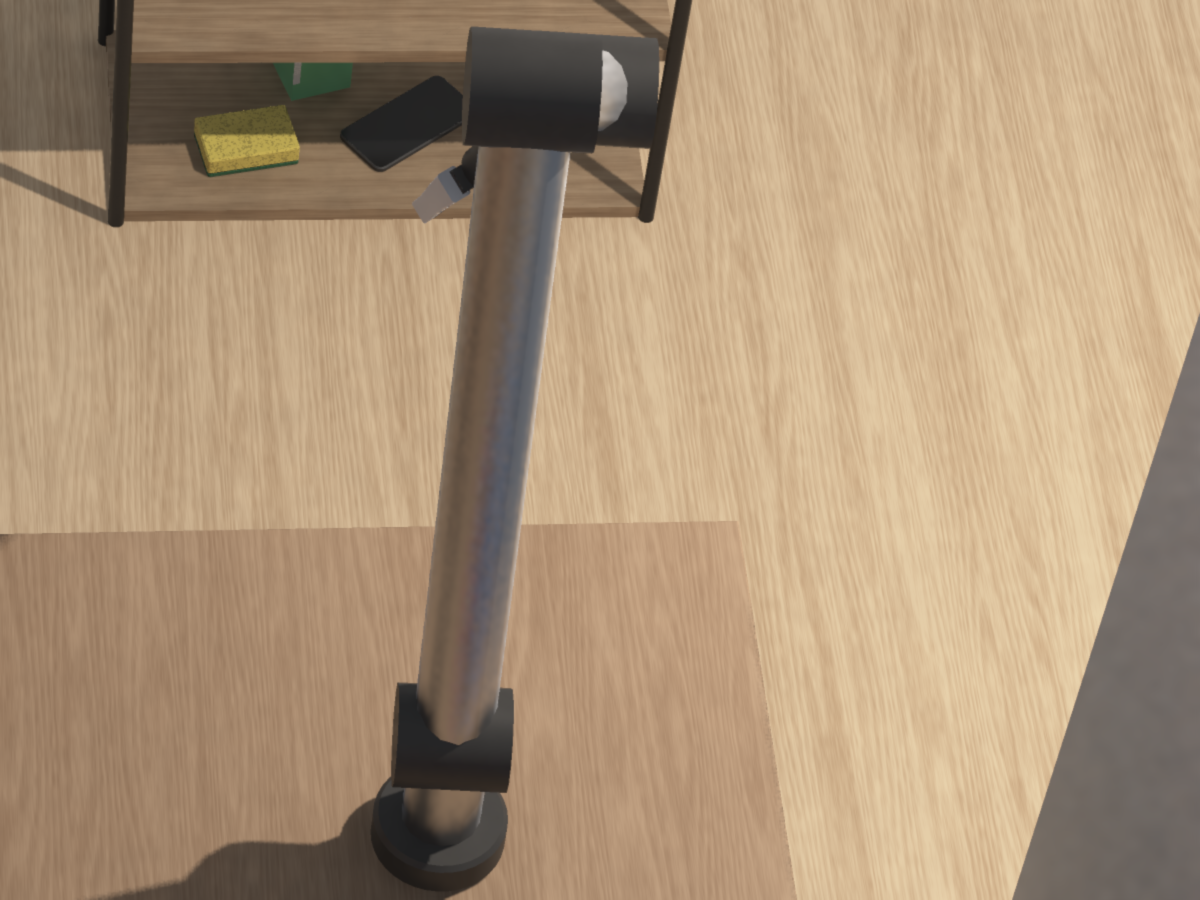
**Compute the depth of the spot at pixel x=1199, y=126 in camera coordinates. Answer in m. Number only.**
5.61

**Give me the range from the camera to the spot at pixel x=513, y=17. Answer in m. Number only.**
5.22

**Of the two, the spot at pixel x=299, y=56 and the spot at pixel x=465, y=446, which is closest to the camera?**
spot at pixel x=465, y=446

